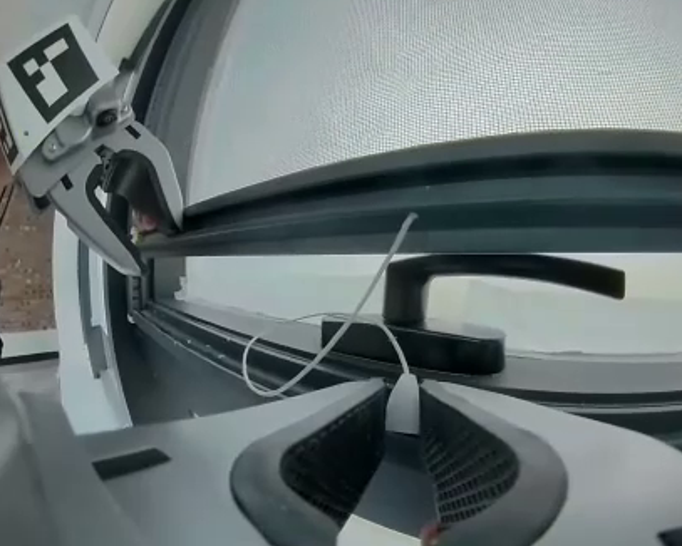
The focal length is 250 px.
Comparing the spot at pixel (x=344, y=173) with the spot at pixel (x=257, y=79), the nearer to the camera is the spot at pixel (x=344, y=173).
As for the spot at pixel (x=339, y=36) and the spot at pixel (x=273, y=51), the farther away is the spot at pixel (x=273, y=51).
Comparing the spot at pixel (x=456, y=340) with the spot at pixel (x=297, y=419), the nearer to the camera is the spot at pixel (x=297, y=419).
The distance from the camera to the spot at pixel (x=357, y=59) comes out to 197 mm.
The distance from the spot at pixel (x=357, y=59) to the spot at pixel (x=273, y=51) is 161 mm.
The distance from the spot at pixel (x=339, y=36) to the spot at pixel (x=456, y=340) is 310 mm.
